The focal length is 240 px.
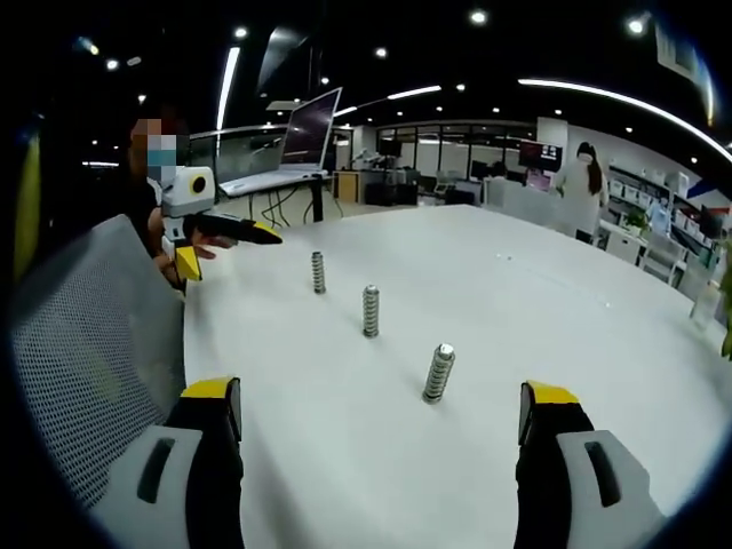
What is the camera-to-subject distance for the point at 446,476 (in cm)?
11.8

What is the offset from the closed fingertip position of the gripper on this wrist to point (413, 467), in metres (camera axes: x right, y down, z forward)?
(0.022, 0.066, 0.002)

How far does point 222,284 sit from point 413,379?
331 millimetres

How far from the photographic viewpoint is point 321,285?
0.33m

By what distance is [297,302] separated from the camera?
0.31m

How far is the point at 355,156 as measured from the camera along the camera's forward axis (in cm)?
540.3

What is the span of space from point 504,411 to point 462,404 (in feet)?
0.13

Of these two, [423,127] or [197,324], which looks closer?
[197,324]

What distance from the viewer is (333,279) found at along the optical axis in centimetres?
37.2

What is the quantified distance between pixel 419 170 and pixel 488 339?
18.814 ft

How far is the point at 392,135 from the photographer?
5.50m

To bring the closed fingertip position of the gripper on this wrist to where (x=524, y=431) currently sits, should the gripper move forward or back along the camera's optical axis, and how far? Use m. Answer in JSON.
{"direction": "back", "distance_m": 0.064}

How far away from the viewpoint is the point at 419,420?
16.4 cm

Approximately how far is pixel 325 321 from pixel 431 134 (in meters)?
6.32

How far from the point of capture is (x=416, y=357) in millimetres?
228

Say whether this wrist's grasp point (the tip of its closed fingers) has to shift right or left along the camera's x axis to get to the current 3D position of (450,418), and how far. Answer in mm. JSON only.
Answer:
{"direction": "right", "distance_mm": 55}

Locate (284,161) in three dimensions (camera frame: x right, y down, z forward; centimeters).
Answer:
(-32.2, -41.7, 74.3)

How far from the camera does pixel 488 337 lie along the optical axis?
25.1 cm

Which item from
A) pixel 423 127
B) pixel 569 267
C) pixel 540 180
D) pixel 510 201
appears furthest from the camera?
pixel 423 127

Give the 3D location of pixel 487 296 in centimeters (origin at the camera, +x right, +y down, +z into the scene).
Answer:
(16.8, 2.6, 33.5)

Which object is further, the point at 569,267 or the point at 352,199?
the point at 352,199

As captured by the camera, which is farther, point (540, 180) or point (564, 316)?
point (540, 180)

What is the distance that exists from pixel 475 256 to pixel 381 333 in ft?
1.04

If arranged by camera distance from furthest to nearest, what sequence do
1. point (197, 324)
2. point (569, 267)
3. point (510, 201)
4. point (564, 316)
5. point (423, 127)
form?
point (423, 127)
point (510, 201)
point (569, 267)
point (564, 316)
point (197, 324)

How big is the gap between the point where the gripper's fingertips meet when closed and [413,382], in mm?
84

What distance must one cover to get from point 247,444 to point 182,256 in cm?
19.0

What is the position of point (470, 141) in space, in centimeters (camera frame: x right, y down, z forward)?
(225.3, -327.2, 474.1)
